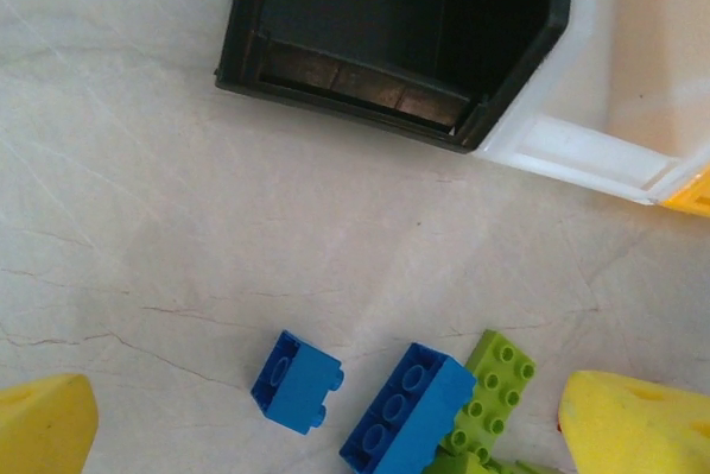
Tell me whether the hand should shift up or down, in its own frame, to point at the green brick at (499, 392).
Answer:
down
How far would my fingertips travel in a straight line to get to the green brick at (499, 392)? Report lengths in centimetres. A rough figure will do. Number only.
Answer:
18
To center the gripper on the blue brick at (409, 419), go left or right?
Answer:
right
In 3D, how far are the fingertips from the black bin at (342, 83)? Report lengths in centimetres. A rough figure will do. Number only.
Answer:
13
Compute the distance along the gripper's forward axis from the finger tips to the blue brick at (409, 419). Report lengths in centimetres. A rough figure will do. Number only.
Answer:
7
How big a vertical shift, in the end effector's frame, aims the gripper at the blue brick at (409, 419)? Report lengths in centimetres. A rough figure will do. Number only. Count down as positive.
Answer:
+9
